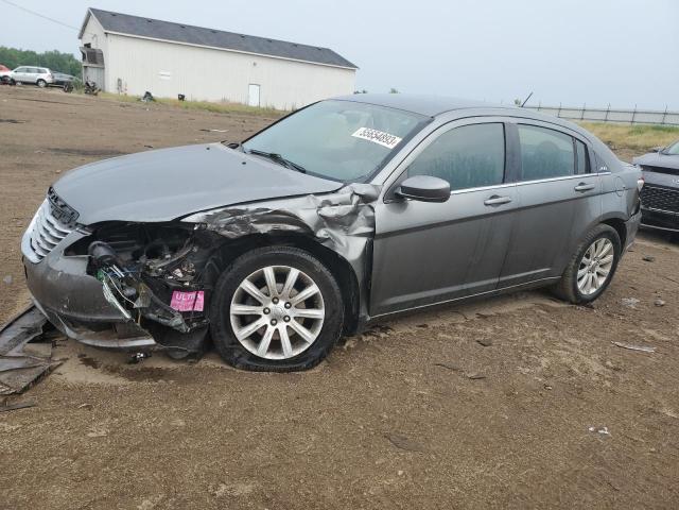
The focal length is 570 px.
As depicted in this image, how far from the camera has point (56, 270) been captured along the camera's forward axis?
3.13 meters

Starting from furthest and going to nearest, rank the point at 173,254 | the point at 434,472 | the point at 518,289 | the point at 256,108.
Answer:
the point at 256,108
the point at 518,289
the point at 173,254
the point at 434,472

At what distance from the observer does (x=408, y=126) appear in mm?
4004

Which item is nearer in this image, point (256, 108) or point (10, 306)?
point (10, 306)

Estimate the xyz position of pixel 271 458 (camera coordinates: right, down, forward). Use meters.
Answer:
(-0.32, 0.96, 2.72)

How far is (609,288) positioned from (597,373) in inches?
87.7

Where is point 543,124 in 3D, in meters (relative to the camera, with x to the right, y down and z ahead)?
(1.68, -1.07, 4.70)

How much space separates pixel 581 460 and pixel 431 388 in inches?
36.3

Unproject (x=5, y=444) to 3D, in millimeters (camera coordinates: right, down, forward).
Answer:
(-1537, 872, 2639)

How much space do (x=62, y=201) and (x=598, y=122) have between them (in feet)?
145

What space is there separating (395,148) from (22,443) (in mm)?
2709

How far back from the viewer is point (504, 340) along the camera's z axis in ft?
14.3

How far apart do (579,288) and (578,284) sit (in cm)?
5

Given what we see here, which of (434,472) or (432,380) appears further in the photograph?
(432,380)

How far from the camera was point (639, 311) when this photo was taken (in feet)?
17.5

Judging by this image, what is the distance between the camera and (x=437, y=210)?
3.81 meters

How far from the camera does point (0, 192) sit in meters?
7.54

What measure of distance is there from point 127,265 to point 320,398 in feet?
4.29

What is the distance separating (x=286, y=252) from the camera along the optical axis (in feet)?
11.1

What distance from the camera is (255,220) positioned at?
3.26 metres

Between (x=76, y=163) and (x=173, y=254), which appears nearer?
(x=173, y=254)

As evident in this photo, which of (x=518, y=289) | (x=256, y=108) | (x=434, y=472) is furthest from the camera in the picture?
(x=256, y=108)

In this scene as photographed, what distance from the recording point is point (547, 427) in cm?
325
